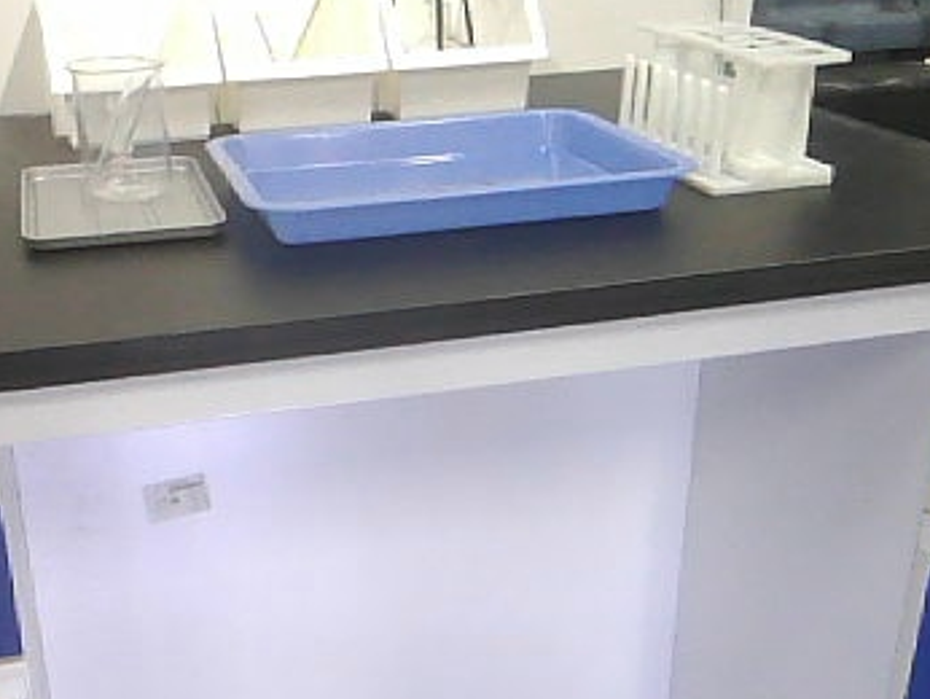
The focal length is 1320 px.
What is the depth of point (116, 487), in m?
1.197
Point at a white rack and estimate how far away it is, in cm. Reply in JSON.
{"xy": [719, 92], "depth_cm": 102.1}
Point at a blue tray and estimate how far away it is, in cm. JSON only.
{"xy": [372, 173], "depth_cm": 108.9}
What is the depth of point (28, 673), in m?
0.860
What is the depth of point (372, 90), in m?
1.280
